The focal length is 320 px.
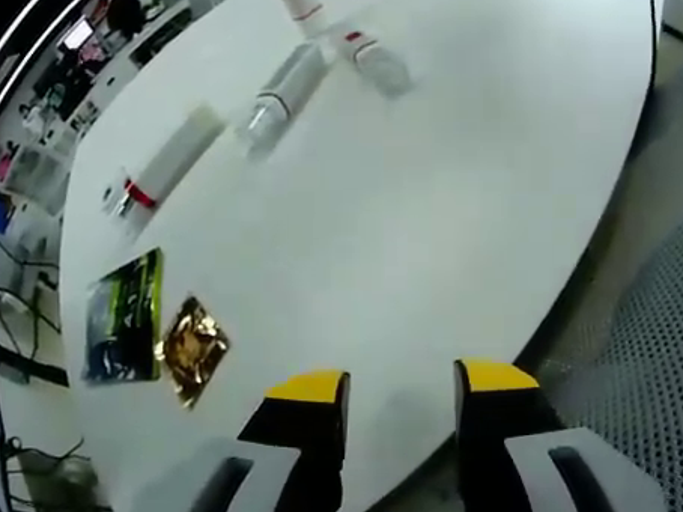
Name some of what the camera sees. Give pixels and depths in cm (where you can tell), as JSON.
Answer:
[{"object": "black cable", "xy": [653, 9]}, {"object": "green packet", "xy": [122, 312], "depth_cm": 25.1}, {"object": "gold packet", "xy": [190, 347], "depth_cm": 20.6}, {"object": "red band", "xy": [140, 195]}, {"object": "clear bottle", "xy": [282, 95]}, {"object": "small red-capped bottle", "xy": [376, 60], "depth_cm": 21.6}]

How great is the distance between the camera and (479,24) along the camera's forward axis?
234 millimetres

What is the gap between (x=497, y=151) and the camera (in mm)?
173

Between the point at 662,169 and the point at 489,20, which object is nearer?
the point at 662,169

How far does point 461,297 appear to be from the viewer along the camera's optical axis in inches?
5.93

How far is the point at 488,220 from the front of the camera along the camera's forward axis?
0.524ft

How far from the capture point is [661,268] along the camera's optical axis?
0.347 feet

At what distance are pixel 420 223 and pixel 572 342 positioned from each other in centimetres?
10.6

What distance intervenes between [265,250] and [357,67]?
0.17 m

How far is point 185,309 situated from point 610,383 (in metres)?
0.27

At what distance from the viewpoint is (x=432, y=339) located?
148 millimetres

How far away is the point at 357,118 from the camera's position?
0.23 m

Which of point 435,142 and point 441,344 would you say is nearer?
point 441,344

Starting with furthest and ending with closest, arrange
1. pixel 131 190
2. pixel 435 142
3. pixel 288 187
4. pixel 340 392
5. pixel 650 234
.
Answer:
1. pixel 131 190
2. pixel 288 187
3. pixel 435 142
4. pixel 650 234
5. pixel 340 392

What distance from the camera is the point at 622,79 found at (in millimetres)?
150

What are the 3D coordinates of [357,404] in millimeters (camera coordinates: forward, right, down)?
(150, 6, 75)

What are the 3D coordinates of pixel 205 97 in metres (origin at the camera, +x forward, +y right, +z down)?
(0.373, -0.196, -0.208)

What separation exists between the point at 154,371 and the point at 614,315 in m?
0.30
